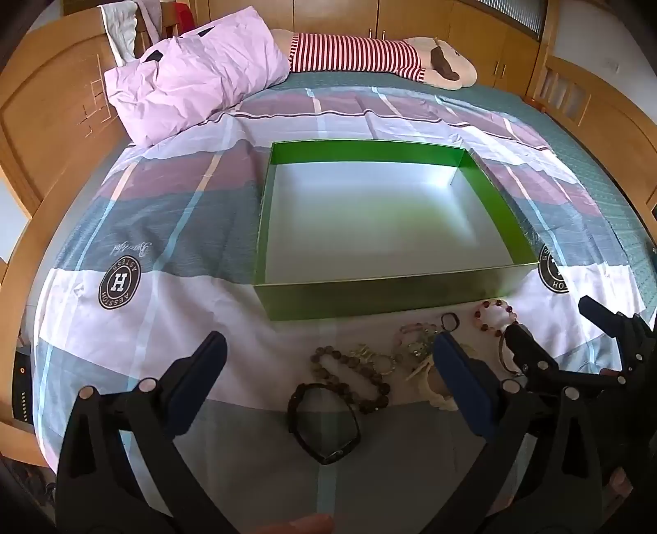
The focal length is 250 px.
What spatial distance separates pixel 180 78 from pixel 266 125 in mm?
284

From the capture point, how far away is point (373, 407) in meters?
0.190

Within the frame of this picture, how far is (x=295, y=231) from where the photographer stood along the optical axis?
29.9 centimetres

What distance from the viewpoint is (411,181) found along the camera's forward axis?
13.95 inches

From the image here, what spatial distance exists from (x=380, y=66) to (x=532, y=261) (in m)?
0.950

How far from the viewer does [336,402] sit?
0.194 metres

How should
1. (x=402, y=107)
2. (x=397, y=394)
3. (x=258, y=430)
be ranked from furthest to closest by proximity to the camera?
(x=402, y=107) > (x=397, y=394) > (x=258, y=430)

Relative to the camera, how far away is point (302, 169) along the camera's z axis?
12.90 inches

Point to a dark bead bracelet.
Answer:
[353,378]

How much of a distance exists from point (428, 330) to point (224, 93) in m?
0.661

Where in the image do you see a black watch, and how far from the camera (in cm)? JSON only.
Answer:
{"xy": [325, 419], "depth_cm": 18.5}

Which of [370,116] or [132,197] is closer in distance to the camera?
[132,197]

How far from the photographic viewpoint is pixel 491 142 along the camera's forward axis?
47.8 centimetres

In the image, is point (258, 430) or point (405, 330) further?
point (405, 330)

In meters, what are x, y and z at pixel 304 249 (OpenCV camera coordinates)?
(-0.027, -0.014, 0.286)

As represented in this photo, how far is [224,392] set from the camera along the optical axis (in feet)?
0.632

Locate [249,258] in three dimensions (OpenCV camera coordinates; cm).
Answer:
(-8.9, -0.3, 27.7)

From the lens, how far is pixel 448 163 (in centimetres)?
32.9

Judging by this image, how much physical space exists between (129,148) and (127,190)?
24.4 centimetres
